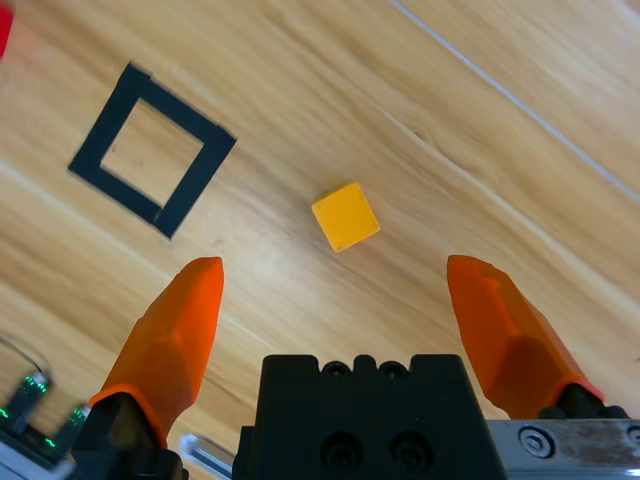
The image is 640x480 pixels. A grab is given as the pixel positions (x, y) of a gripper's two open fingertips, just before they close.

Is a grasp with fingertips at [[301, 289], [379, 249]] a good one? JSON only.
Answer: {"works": false, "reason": "misses"}

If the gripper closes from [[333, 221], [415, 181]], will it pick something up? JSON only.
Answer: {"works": false, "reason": "finger_hits_object"}

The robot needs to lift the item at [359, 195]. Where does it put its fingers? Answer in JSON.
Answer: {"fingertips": [[311, 231], [376, 195]]}

